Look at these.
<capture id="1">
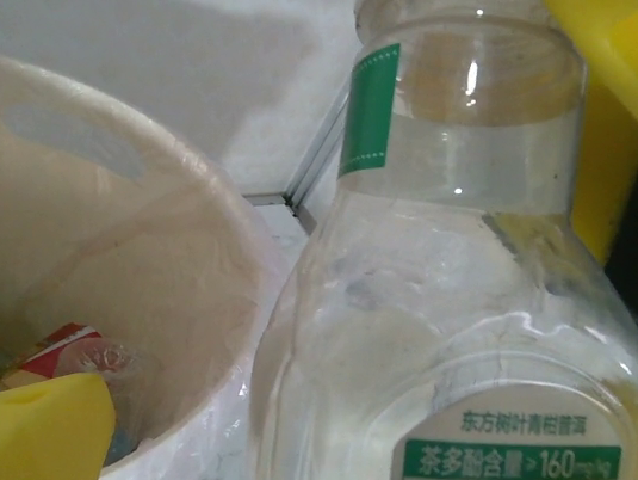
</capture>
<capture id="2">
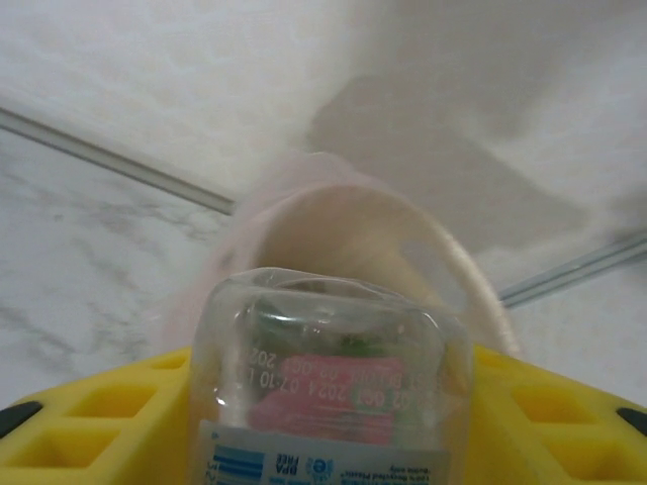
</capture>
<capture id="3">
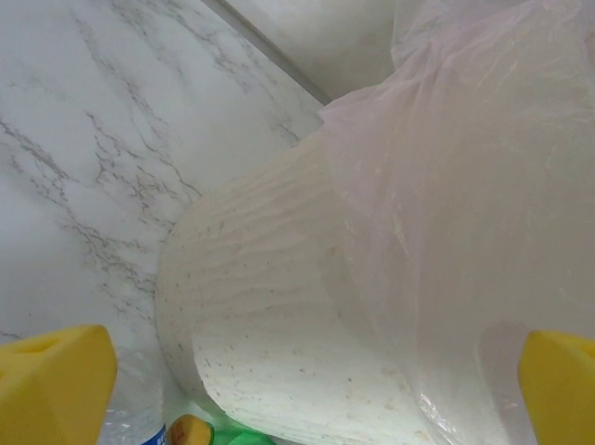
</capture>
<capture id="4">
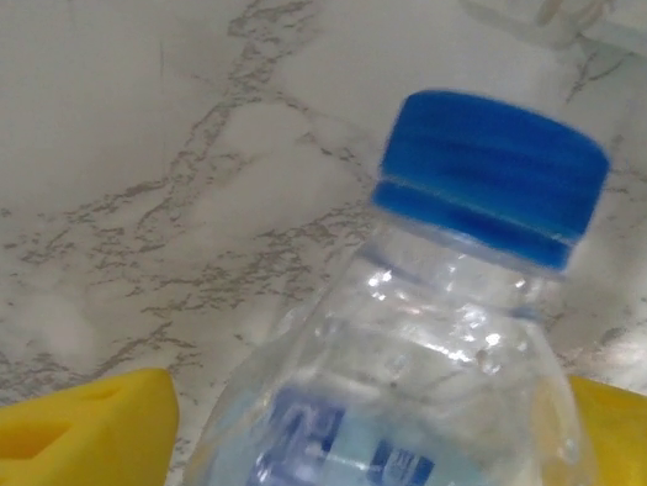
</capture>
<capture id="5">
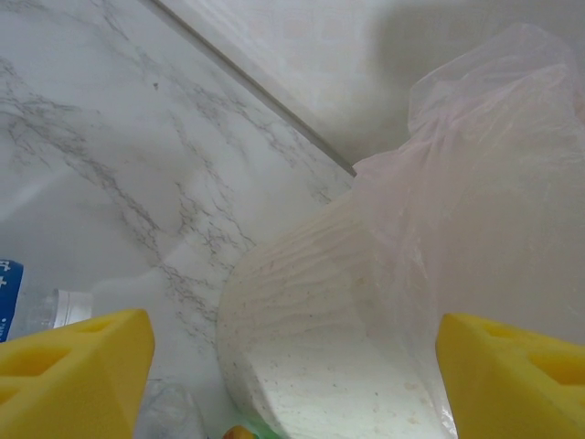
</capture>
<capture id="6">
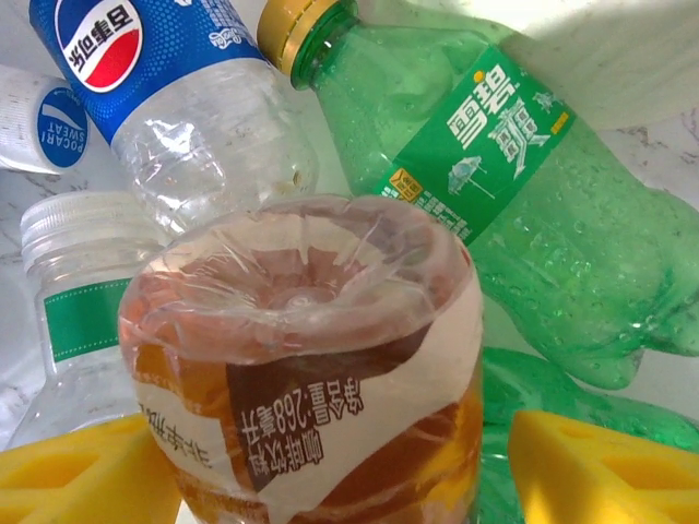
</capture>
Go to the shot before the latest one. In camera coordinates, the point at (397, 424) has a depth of 191 millimetres.
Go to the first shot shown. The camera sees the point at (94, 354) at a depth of 359 millimetres.
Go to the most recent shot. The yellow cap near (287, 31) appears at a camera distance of 129 millimetres.
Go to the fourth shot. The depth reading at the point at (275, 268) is 105 millimetres.
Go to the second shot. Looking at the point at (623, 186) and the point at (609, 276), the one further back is the point at (609, 276).
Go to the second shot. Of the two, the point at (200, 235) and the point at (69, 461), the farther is the point at (200, 235).
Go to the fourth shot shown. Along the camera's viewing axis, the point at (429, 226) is 96 millimetres out.
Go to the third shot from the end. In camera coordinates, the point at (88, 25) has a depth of 100 millimetres.
